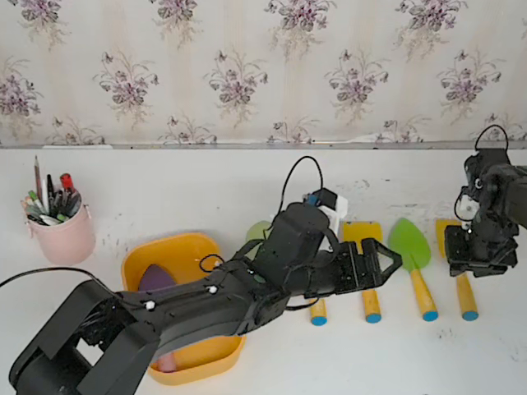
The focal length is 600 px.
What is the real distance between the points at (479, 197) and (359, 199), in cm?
35.5
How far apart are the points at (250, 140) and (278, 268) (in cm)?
58.0
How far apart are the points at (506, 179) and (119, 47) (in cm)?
70.3
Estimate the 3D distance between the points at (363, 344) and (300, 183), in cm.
36.3
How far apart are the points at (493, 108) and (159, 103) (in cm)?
67.9
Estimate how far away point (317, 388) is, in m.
0.92
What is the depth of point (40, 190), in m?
1.00
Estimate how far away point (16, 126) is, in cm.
123.1
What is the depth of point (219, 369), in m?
0.89
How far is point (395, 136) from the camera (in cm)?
128.1
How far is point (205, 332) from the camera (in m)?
0.63
